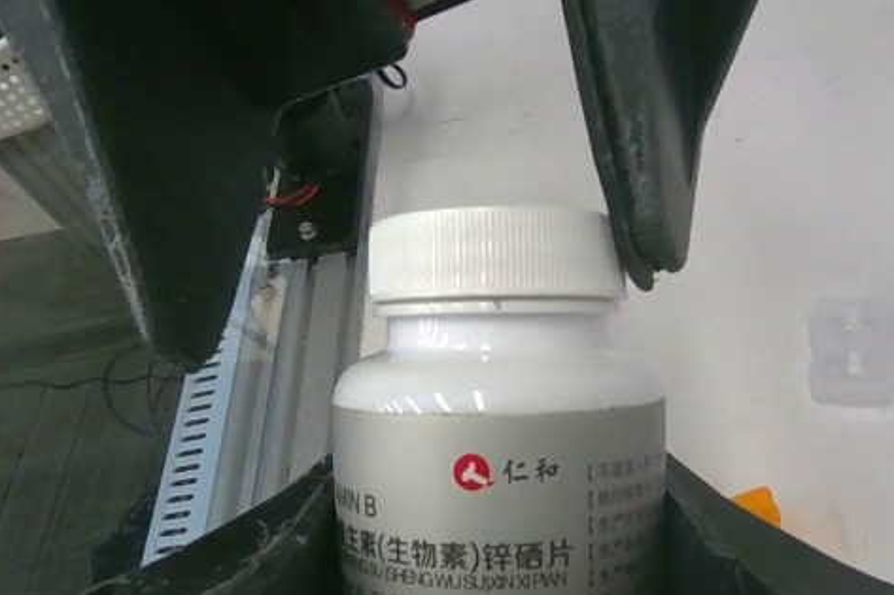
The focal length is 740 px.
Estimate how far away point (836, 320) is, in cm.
40.1
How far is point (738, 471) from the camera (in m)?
0.387
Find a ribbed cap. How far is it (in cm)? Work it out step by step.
Location: (490, 250)
Edge pixels: (368, 256), (612, 252)
Apparent size = √((612 - 368)² + (256 - 252)²) = 244 px
Real size ≈ 3.4 cm
Depth = focal length × real size / apparent size = 740 × 3.4 / 244 = 10.3 cm
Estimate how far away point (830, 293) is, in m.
0.436
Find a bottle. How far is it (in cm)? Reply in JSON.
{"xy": [498, 442], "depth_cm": 8.9}
